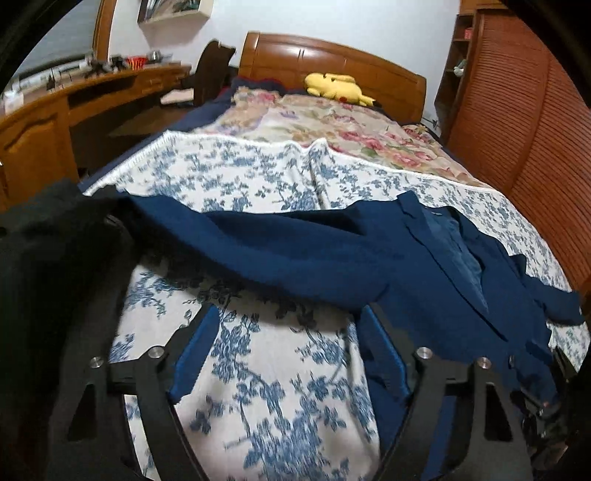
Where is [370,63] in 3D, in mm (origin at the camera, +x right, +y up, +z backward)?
(554, 1284, -1112)

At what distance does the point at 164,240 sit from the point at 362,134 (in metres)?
0.842

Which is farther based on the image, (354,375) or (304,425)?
(354,375)

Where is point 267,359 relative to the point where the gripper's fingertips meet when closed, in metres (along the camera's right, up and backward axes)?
(-0.018, -0.050, -0.031)

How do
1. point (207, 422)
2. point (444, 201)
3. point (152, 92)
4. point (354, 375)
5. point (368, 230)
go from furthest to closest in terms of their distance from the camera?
1. point (152, 92)
2. point (444, 201)
3. point (368, 230)
4. point (354, 375)
5. point (207, 422)

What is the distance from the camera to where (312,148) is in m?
0.451

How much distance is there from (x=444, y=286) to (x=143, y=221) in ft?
1.065

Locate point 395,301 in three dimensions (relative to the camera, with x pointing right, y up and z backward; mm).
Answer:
(95, -47, -189)

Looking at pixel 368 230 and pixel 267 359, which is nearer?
pixel 267 359

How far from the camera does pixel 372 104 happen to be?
1.127m

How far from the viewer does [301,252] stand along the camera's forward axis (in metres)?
0.215

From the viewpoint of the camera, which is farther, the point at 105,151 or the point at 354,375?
the point at 105,151

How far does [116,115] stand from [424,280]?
129.1 cm

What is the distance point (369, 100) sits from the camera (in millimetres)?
1116

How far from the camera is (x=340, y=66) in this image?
3.723 feet

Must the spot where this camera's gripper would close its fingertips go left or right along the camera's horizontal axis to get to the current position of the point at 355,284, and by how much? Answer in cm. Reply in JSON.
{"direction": "right", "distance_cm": 5.5}

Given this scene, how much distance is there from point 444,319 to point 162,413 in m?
0.238

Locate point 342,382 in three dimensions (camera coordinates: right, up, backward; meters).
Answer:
(0.041, -0.105, -0.155)

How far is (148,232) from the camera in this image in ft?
0.609

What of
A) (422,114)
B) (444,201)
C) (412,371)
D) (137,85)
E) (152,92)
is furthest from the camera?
(422,114)

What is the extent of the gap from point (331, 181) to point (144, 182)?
321 millimetres

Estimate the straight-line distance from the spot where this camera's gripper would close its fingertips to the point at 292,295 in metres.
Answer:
0.041

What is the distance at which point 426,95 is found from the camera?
1220 millimetres

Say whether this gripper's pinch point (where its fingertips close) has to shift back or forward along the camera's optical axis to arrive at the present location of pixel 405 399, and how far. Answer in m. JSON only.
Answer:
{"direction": "back", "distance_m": 0.075}

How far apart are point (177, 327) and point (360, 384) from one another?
0.505 ft

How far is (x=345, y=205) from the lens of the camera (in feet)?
1.121

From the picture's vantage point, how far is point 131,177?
0.304m
